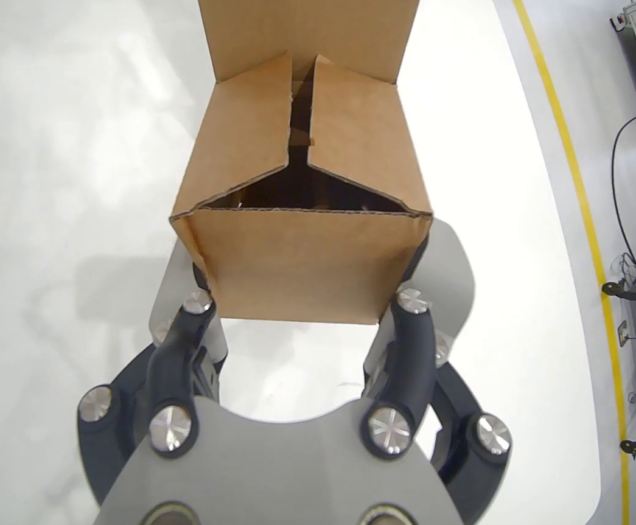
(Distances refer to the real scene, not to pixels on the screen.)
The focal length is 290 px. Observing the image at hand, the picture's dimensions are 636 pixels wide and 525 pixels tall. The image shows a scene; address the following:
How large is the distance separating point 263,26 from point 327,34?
2.2 cm

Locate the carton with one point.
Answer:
(304, 186)

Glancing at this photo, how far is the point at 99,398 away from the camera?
69mm

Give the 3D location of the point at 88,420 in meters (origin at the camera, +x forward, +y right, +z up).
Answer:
(0.065, -0.054, -0.037)

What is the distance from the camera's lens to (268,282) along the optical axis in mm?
101

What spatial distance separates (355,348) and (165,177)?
184 millimetres

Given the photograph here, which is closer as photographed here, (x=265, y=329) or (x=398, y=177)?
(x=398, y=177)

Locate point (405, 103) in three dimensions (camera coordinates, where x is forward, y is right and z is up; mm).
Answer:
(247, 75, 139)

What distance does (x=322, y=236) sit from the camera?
8.5 cm

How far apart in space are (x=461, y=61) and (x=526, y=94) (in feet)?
4.891

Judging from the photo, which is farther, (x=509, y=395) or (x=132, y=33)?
(x=509, y=395)

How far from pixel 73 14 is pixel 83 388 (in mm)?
235

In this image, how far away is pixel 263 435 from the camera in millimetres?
59

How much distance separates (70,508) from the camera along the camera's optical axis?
16.3 cm

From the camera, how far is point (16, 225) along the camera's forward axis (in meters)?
0.145

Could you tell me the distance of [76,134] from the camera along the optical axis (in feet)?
0.506

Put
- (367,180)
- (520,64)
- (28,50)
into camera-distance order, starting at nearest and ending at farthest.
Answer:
(367,180)
(28,50)
(520,64)

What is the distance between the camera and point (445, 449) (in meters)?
0.076
